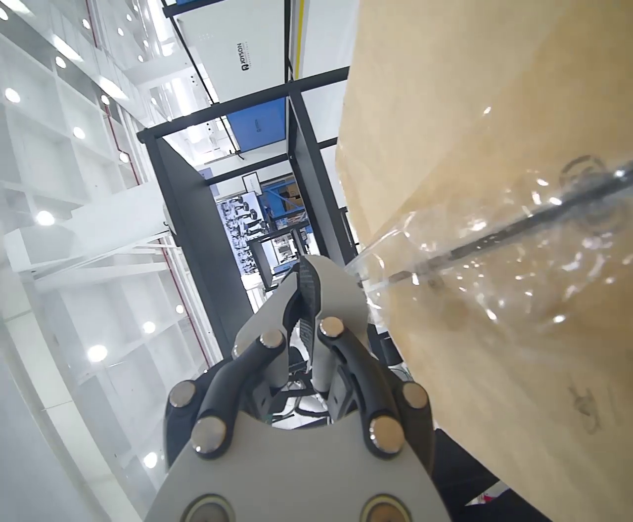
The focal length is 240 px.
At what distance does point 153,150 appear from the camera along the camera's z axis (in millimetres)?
510

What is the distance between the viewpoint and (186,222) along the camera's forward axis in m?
0.540

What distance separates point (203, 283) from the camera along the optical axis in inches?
21.11
